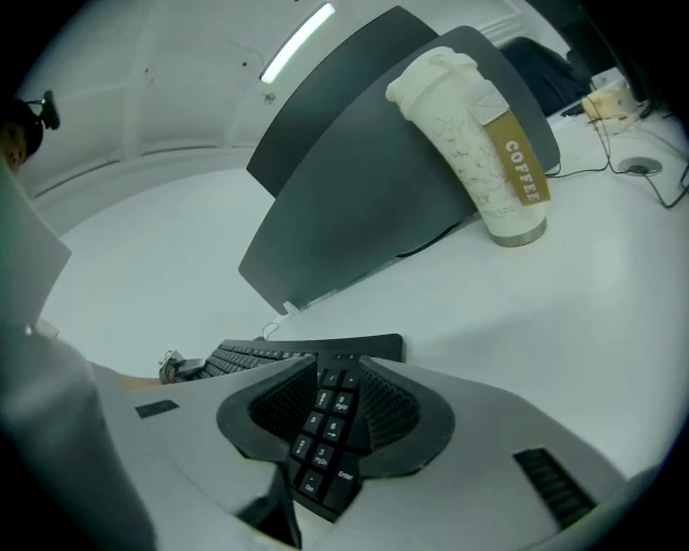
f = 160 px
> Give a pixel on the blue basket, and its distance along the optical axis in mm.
No blue basket visible.
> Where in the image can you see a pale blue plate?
No pale blue plate in this image.
